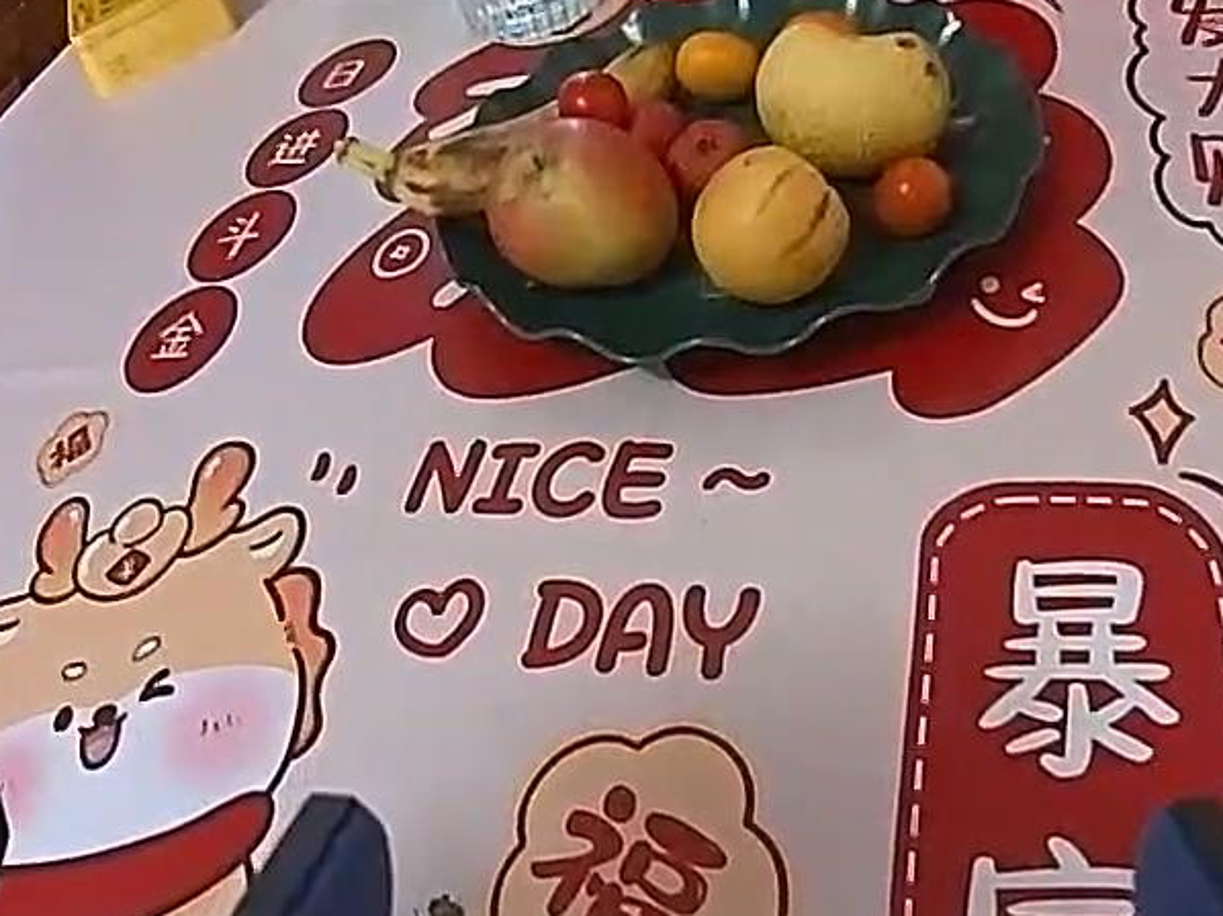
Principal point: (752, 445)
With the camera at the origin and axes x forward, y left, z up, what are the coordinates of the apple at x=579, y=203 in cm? (41.7, 6.2, 9.5)
